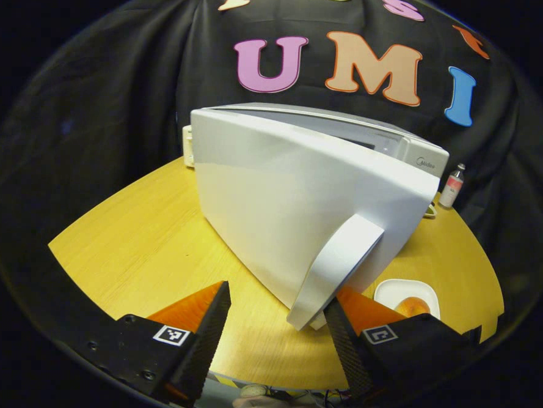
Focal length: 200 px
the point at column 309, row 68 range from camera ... 20.6 in
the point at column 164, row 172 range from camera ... 23.3 in
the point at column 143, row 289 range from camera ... 9.1 in
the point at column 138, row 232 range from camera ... 13.3 in
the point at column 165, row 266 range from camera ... 11.1 in
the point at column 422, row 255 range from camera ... 12.7 in
